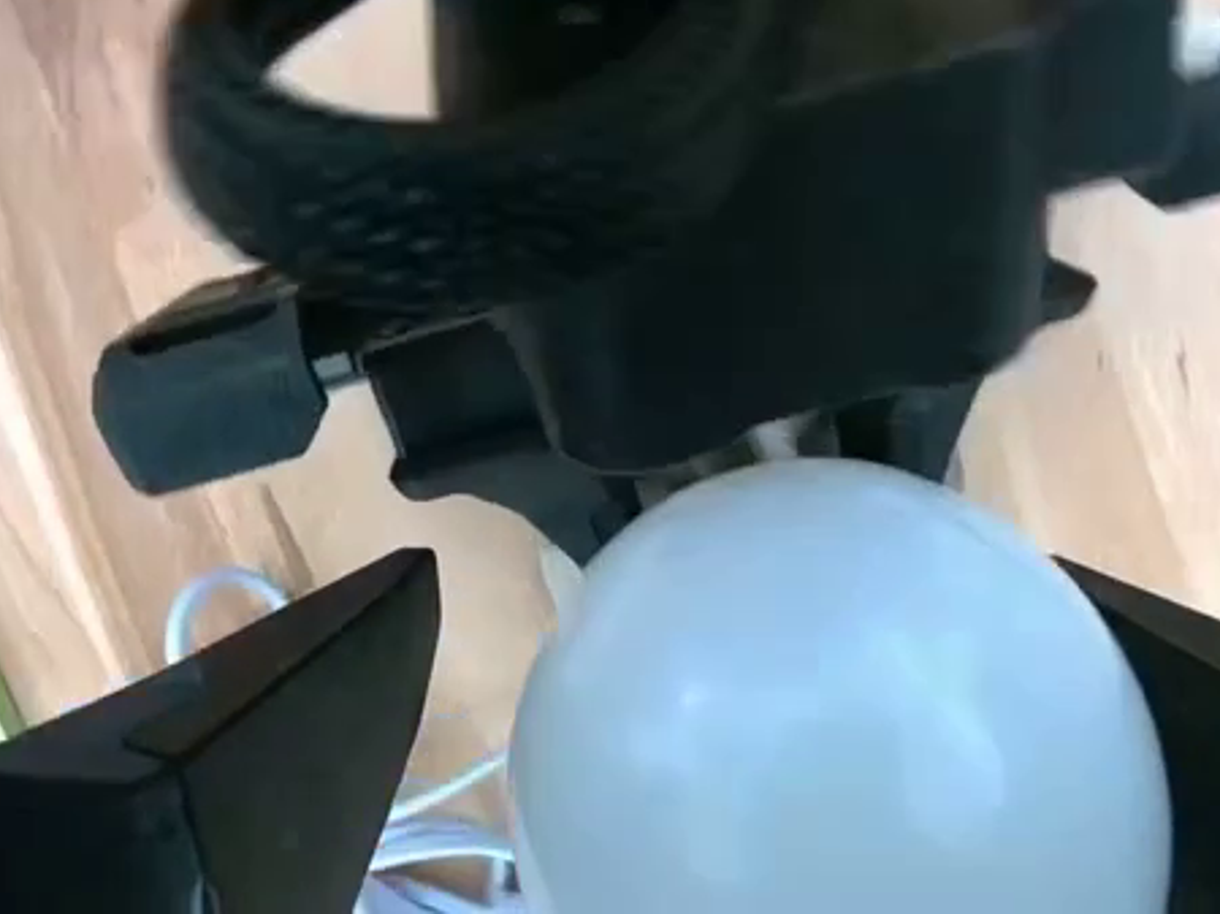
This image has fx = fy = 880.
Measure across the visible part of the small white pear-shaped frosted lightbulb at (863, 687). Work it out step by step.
True size ~ 5.6 cm
Edges: (527, 687), (1137, 687)
Apparent size = 1137 - 527 = 610 px
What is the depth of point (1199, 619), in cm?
8.5
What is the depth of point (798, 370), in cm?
7.3
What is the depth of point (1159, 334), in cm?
20.6
